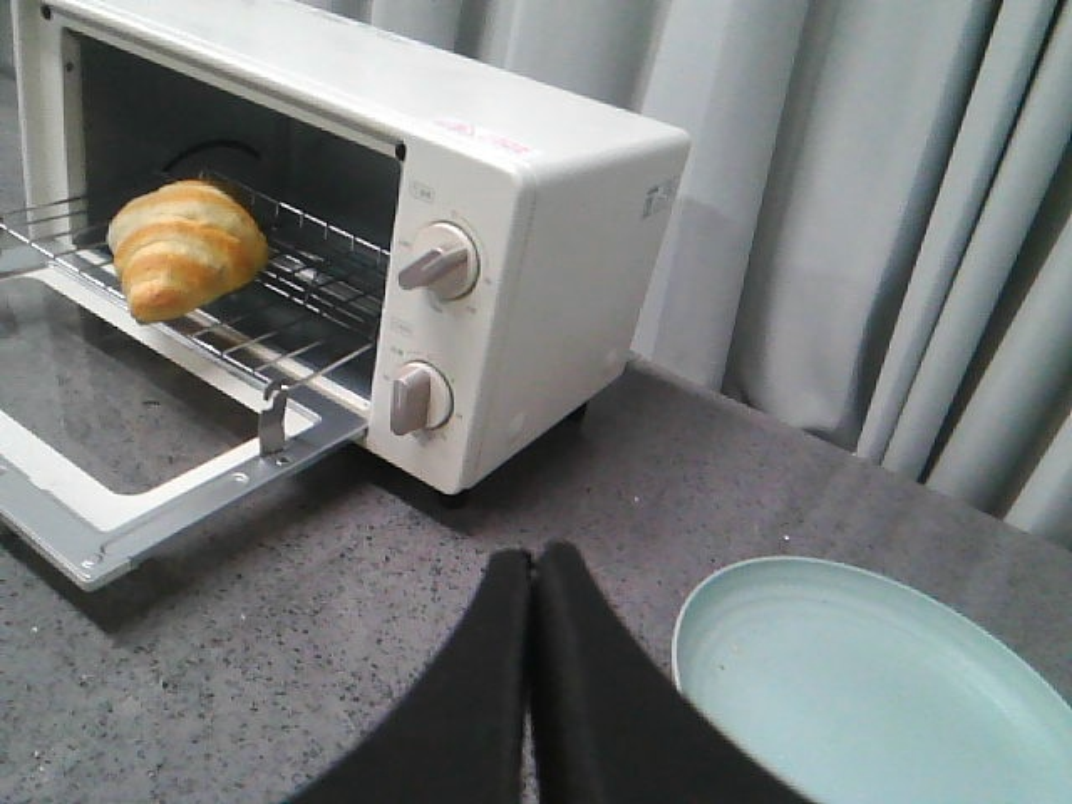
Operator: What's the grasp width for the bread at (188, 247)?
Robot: 7.8cm
